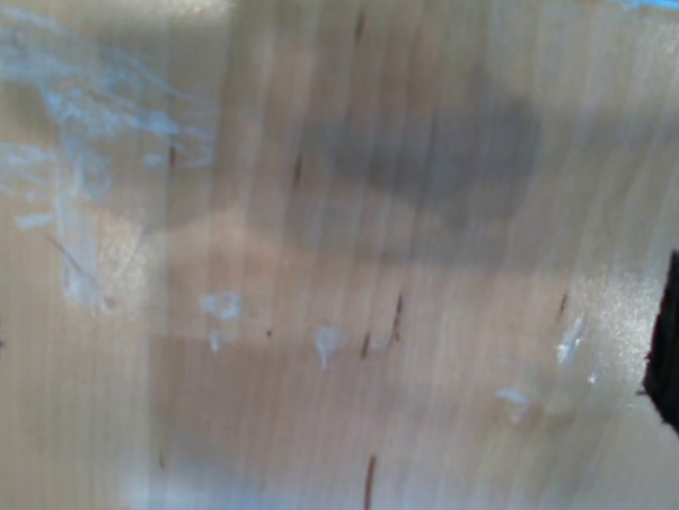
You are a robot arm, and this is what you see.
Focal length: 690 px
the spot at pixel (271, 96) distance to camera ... 10.8 cm
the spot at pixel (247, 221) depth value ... 11.8 cm
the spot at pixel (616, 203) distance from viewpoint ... 11.4 cm
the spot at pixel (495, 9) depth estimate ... 10.1 cm
